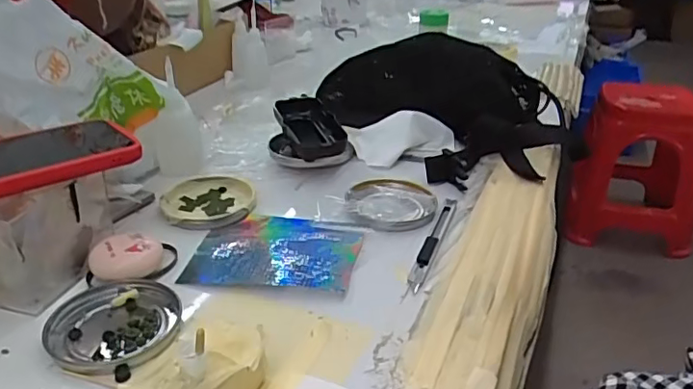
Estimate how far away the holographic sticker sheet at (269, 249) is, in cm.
43.6
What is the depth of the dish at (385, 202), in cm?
49.6
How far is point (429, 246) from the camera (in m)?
0.44
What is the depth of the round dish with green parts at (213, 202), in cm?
49.7
